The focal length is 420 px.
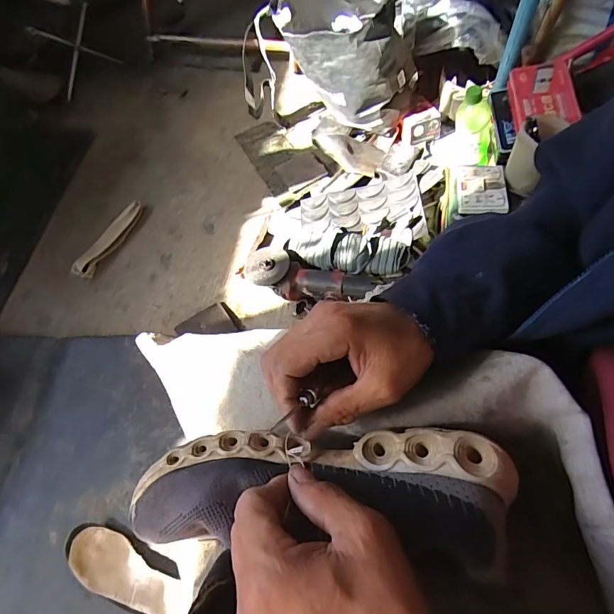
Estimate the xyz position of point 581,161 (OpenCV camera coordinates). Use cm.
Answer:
(19.4, -10.3, 29.5)

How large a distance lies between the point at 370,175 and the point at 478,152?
0.225m

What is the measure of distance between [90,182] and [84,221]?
0.292 feet

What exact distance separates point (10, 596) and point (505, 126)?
1114 millimetres

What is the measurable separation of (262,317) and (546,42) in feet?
2.404

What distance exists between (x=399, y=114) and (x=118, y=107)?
0.707 meters

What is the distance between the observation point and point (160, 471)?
291 mm

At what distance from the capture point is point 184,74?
3.515 ft

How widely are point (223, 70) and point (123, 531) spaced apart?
103.7cm

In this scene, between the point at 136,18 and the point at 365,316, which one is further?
the point at 136,18

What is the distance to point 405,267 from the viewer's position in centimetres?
79.3

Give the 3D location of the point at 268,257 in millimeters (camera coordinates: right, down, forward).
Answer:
(-76, -98, 830)

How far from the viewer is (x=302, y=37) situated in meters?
0.732

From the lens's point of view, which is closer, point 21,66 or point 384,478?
point 384,478

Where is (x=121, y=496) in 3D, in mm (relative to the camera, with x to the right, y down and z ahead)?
(-313, 319, 704)

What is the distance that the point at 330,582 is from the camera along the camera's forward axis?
19.3cm

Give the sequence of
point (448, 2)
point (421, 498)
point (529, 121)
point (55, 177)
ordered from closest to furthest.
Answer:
point (421, 498)
point (529, 121)
point (448, 2)
point (55, 177)

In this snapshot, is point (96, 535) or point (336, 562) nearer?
point (336, 562)

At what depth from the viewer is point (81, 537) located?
66.1cm

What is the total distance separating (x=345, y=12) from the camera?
30.43 inches

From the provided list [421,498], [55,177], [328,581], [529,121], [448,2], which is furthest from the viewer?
[55,177]

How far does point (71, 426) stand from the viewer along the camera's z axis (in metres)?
0.749

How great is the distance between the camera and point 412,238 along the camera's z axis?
799 millimetres
